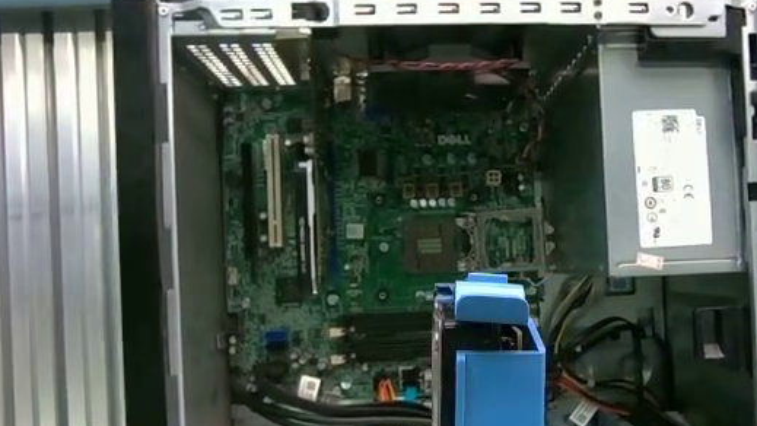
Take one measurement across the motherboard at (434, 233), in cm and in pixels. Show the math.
True size: about 24.6 cm
Edge pixels: (226, 237), (547, 231)
Apparent size = sqrt((547 - 226)^2 + (237 - 231)^2) = 321 px
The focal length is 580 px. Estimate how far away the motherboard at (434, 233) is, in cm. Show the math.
Depth = focal length * true size / apparent size = 580 * 24.6 / 321 = 44.4 cm
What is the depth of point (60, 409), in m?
0.45
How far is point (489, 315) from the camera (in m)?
0.13
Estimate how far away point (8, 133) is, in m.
0.45
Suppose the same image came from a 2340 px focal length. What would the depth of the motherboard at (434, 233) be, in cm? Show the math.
Depth = focal length * true size / apparent size = 2340 * 24.6 / 321 = 179.3 cm
